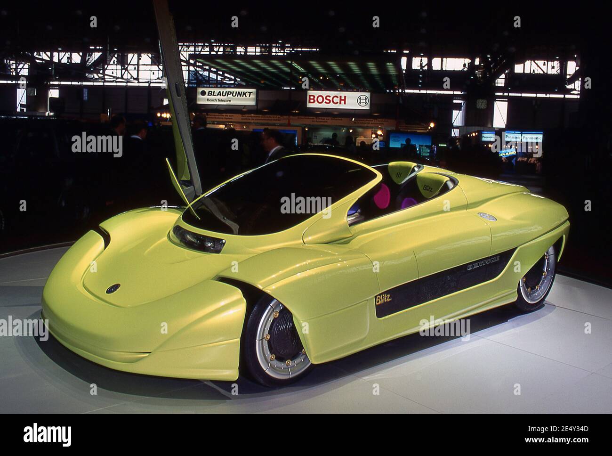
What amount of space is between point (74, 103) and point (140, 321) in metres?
46.4

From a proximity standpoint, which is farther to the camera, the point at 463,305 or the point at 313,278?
the point at 463,305

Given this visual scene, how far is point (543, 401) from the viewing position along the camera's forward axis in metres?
2.93

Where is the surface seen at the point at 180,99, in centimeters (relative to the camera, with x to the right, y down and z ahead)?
(-87, -89, 393)

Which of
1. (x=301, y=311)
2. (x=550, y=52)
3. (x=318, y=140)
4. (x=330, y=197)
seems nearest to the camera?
(x=301, y=311)

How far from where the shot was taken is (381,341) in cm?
315

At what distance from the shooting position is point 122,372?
277 centimetres

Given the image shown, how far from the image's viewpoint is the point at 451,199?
3.93 m

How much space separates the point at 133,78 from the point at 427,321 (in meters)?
38.2

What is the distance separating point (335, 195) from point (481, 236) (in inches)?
40.9

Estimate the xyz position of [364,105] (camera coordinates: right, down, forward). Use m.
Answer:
(2.00, -4.21, 19.55)

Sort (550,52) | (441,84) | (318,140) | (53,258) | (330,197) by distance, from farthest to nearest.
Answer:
(441,84) > (550,52) > (318,140) > (53,258) > (330,197)

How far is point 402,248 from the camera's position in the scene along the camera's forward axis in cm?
327

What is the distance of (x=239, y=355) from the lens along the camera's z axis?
9.03ft

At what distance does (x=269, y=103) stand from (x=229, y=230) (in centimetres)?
2085

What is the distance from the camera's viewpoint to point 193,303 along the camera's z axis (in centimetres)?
271

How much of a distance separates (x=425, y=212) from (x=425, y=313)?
2.34ft

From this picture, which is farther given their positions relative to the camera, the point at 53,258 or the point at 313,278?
the point at 53,258

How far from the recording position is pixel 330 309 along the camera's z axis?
286 cm

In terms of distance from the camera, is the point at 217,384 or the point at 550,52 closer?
the point at 217,384

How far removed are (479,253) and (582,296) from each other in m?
1.96

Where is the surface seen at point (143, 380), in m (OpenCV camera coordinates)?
(-0.85, 0.80, 2.96)

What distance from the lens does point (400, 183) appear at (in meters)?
4.20
